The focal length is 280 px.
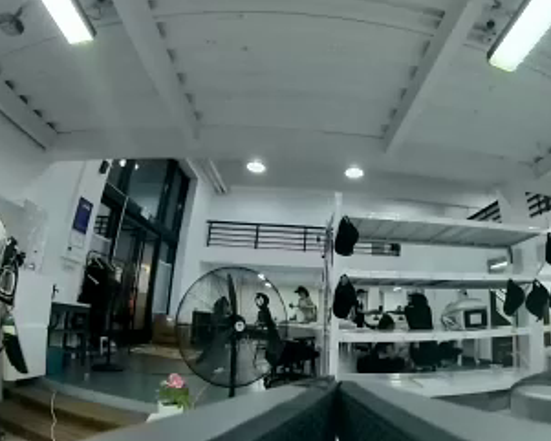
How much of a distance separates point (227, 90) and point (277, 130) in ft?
2.131

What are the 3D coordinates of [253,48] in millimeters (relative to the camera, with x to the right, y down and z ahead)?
(-195, -1240, 1888)

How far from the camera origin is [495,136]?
87.60 inches

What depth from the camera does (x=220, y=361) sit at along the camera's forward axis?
1670 mm

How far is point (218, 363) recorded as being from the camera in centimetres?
165.8

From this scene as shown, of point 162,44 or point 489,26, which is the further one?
point 162,44

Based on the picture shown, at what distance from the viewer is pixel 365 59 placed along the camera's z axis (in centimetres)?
182.2

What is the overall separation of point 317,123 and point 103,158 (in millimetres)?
2377

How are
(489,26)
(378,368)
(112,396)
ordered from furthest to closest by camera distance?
(378,368)
(112,396)
(489,26)

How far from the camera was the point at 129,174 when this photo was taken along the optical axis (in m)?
5.162

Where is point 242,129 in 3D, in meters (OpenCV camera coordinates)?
(-0.345, -0.922, 2.801)

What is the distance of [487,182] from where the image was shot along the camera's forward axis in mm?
2525

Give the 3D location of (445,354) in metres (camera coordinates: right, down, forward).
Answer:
(1.945, 1.562, 2.593)

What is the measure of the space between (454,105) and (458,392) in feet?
7.600

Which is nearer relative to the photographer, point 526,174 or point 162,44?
point 162,44

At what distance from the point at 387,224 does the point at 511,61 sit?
4.532 feet

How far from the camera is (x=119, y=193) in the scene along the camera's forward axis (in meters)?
4.805

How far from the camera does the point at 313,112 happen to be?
2471 mm

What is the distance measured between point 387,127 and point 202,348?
2.444m

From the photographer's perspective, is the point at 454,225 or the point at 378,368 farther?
the point at 378,368

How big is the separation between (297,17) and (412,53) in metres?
0.834

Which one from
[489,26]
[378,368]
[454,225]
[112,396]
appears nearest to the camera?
[489,26]

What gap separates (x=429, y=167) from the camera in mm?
2595
